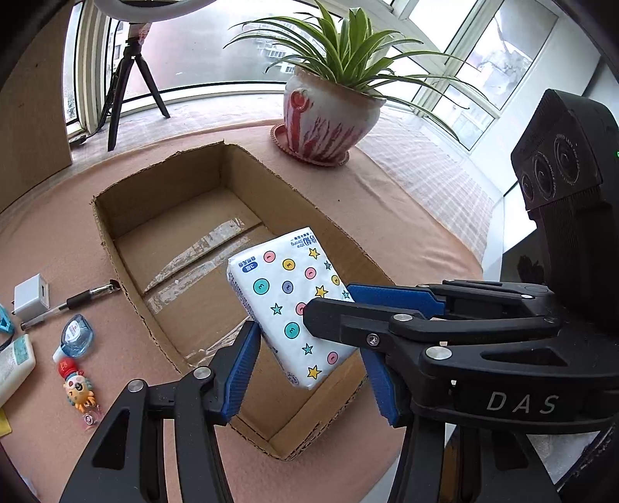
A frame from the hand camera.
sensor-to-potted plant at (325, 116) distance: 0.293 metres.
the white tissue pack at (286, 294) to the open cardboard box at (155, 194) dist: 0.201 metres.
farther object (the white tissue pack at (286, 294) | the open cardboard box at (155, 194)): The open cardboard box.
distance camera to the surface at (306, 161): 0.382 metres.
